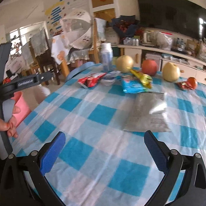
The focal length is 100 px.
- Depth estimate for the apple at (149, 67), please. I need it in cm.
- Around 34.3 cm.
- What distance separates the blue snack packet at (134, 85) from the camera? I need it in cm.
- Around 27.9 cm.
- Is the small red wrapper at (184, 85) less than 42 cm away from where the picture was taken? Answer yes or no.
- Yes.
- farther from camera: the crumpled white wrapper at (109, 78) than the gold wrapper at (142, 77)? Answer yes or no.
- Yes.
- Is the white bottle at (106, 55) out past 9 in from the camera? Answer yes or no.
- Yes.
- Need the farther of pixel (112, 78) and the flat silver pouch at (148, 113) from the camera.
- Pixel (112, 78).
